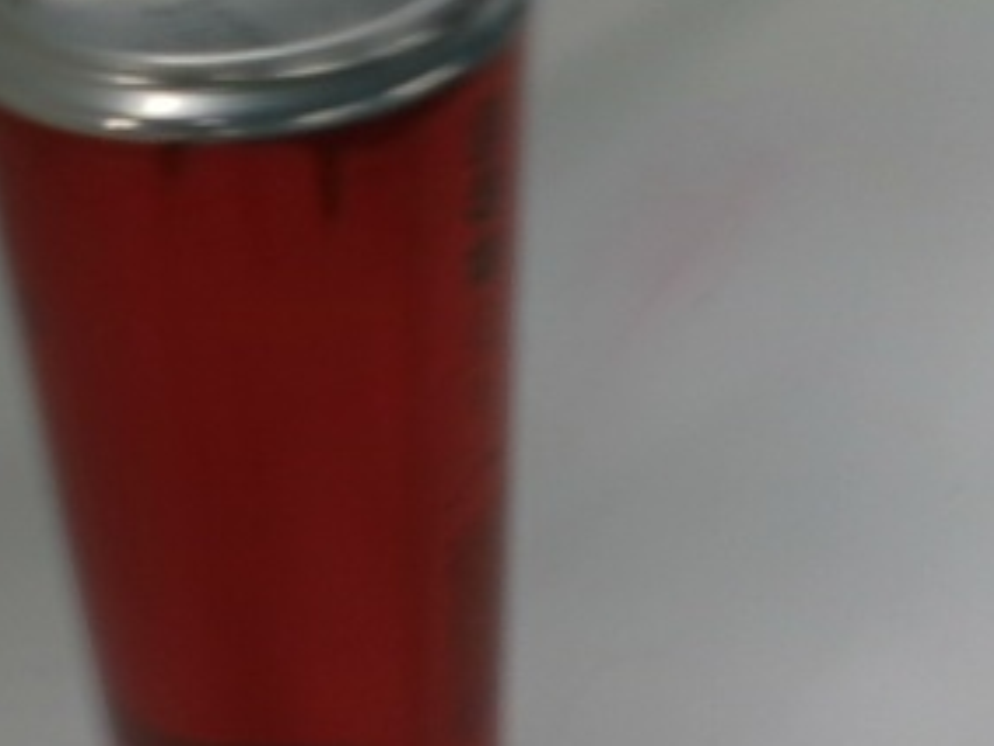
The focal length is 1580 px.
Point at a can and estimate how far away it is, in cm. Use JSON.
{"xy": [278, 464], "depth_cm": 14.9}
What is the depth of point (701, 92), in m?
0.352
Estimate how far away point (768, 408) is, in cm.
28.1
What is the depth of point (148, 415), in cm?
14.6
